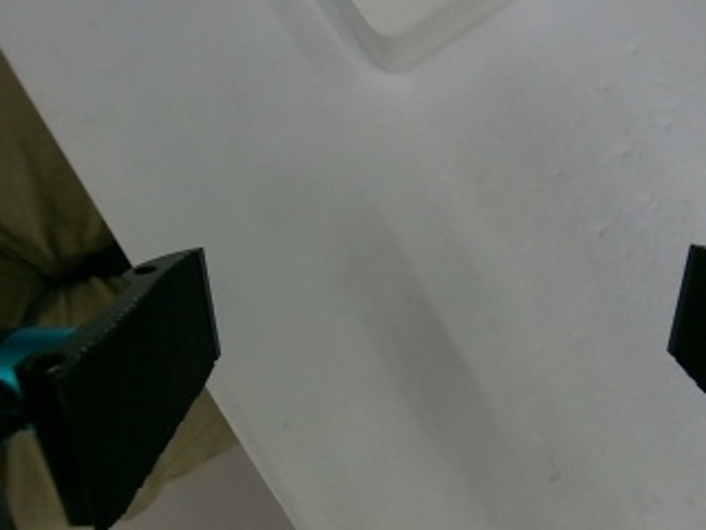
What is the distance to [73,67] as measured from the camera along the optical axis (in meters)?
0.220

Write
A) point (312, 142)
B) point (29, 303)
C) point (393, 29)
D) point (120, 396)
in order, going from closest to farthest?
point (120, 396)
point (393, 29)
point (312, 142)
point (29, 303)

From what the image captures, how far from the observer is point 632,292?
18.3 centimetres

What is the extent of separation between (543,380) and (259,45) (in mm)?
184

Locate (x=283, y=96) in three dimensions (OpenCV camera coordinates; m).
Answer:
(-0.029, -0.072, 0.207)

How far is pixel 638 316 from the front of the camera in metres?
0.182

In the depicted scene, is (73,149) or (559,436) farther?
(73,149)

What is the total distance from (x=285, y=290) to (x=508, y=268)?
9.2cm

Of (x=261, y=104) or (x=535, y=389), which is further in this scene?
(x=261, y=104)

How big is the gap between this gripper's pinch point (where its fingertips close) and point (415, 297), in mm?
84

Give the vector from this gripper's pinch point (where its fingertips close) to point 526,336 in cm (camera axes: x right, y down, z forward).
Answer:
(5.1, 2.3, 7.7)

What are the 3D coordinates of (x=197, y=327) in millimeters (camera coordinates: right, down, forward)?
(-30, 12, 95)

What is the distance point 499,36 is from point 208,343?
0.172 m

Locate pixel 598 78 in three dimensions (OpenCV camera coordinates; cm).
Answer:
(10.1, -7.7, 18.9)

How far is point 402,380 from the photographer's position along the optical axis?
194 millimetres

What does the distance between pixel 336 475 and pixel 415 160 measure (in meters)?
0.133

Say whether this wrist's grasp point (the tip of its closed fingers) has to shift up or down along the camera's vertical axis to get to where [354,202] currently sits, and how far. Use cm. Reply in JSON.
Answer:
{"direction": "up", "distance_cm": 3.3}

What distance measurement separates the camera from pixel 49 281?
1.247 feet

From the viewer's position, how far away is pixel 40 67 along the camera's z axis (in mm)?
222

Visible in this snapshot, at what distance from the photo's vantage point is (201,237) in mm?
209

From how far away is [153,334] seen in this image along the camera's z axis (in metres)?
0.081

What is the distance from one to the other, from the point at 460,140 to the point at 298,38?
0.082 meters

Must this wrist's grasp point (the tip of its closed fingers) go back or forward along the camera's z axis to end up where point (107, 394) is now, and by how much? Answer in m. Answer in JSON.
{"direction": "back", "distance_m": 0.043}

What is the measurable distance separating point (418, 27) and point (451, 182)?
5.9cm

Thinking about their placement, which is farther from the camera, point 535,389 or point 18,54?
point 18,54

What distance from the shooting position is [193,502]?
2.076ft

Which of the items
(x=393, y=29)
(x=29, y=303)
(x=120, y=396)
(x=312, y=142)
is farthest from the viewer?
(x=29, y=303)
